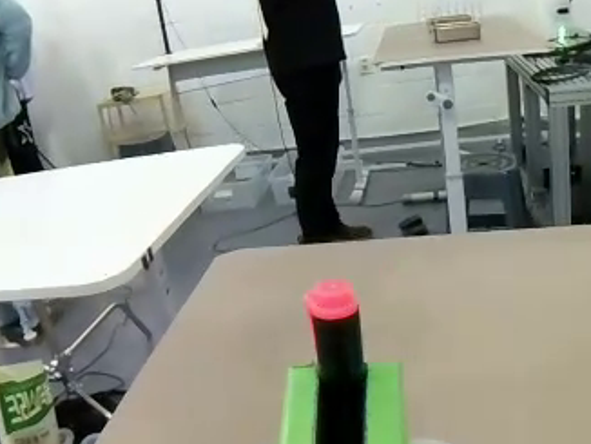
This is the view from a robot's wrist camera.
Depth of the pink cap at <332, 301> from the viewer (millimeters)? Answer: 149mm
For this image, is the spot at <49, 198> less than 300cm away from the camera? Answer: yes
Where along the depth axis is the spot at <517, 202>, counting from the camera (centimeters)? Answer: 244.2cm
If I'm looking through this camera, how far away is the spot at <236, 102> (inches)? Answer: 165.4in
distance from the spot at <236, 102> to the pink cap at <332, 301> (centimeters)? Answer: 414.8cm
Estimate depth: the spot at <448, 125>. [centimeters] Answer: 221.2cm
